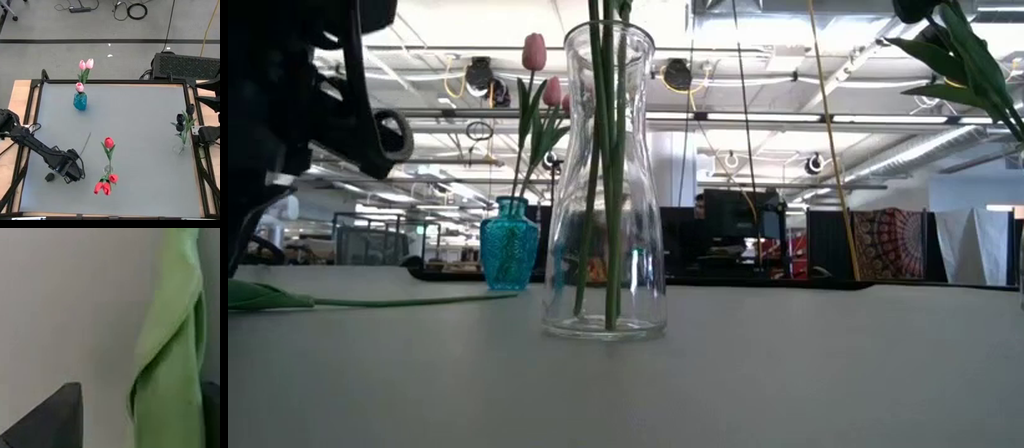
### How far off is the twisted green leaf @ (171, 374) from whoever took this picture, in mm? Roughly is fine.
~96 millimeters

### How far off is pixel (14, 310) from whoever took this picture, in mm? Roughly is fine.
~106 millimeters

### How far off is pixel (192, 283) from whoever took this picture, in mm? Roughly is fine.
~93 millimeters

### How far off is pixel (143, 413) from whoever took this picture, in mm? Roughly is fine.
~100 millimeters

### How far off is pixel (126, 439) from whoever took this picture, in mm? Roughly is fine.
~115 millimeters

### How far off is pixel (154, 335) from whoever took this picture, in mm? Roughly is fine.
~96 millimeters

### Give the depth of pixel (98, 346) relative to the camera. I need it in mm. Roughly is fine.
~106 millimeters

